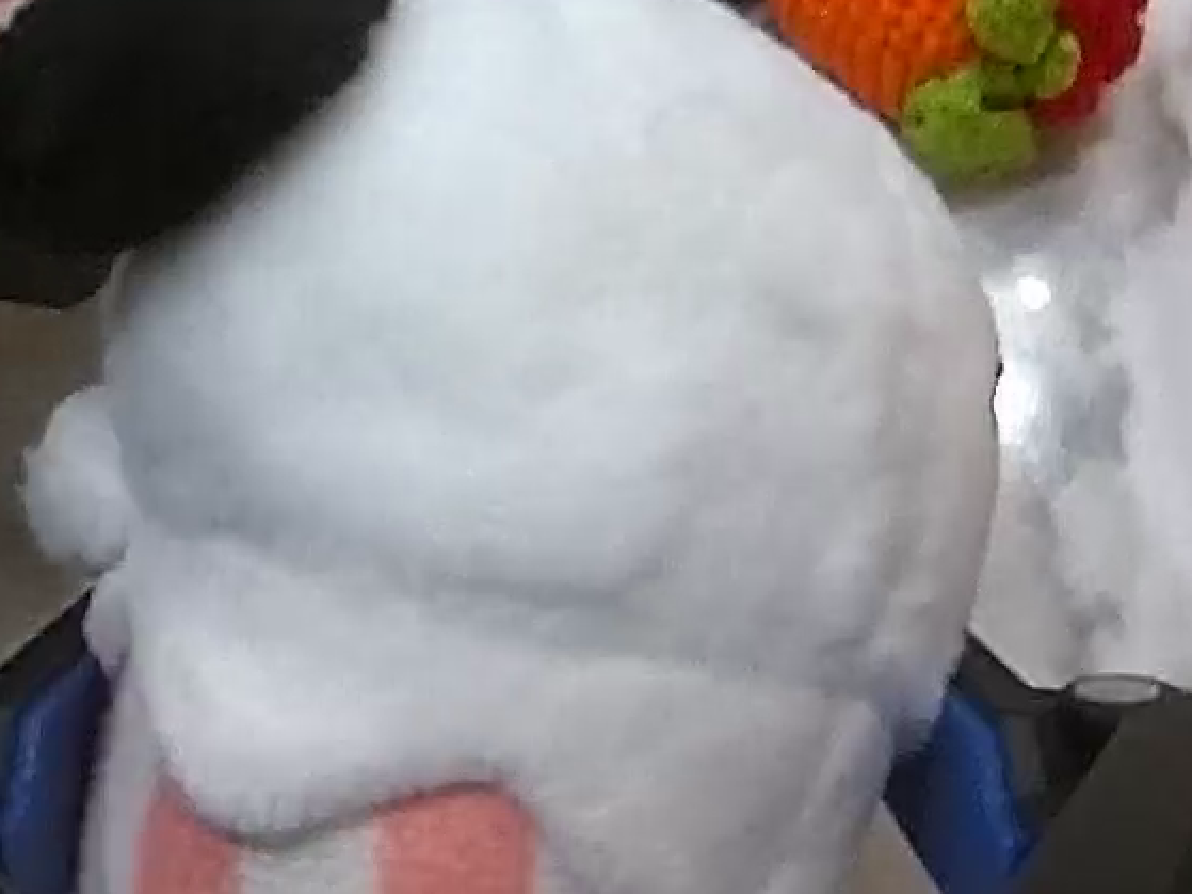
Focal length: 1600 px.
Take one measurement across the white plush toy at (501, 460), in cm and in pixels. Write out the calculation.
Physical size ≈ 6.8 cm
Endpoints: (26, 485), (997, 436)
Size in pixels = √((997 − 26)² + (485 − 436)²) = 972 px
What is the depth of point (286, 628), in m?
0.094
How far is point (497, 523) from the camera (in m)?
0.091
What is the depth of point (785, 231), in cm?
9.7
